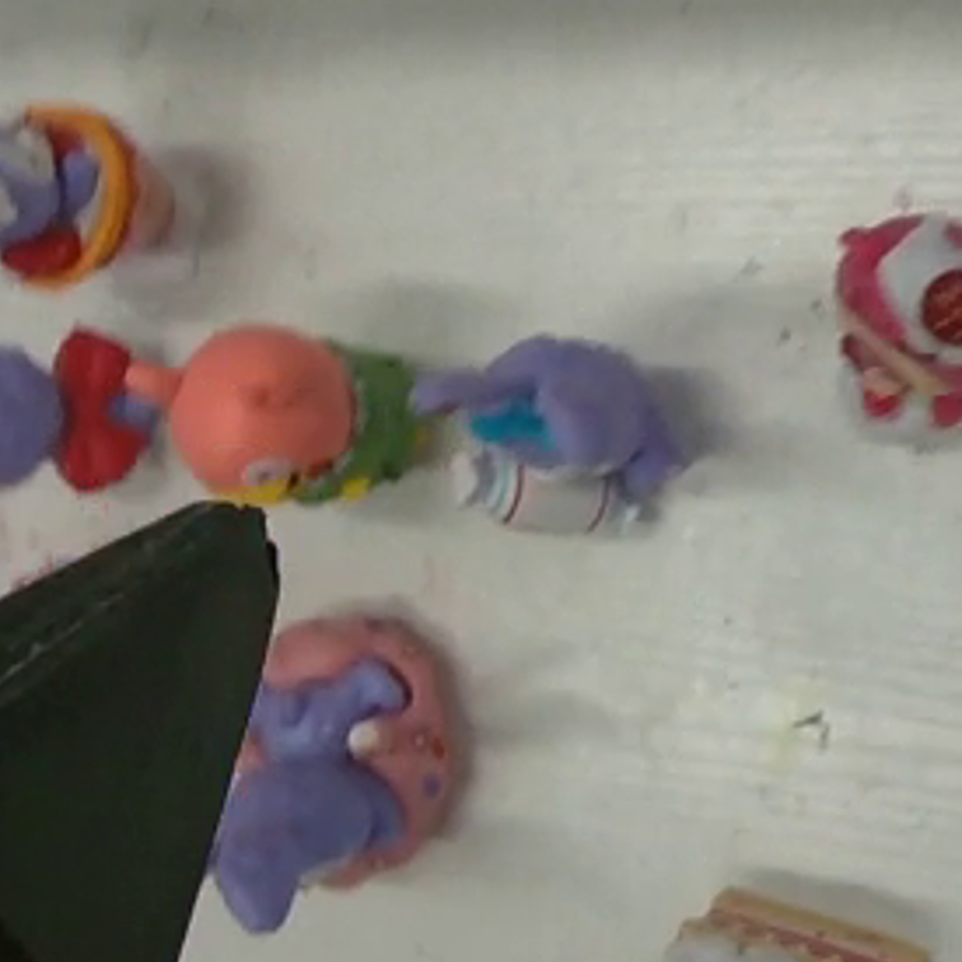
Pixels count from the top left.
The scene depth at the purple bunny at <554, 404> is 26.9cm.
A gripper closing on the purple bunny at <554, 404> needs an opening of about 2.6cm.
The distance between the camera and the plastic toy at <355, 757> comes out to 32.0cm.
